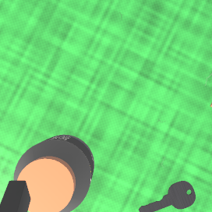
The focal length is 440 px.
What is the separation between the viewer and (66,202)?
24.0 centimetres

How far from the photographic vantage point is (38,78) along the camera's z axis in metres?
0.338

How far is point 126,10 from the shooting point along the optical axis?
338 mm

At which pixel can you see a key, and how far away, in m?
[172, 198], 0.333 m

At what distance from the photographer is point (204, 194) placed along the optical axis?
1.103 ft

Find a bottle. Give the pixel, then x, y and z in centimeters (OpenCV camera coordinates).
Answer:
(56, 174), at (-2.6, 3.7, 24.0)

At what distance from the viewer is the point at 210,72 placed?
0.337m
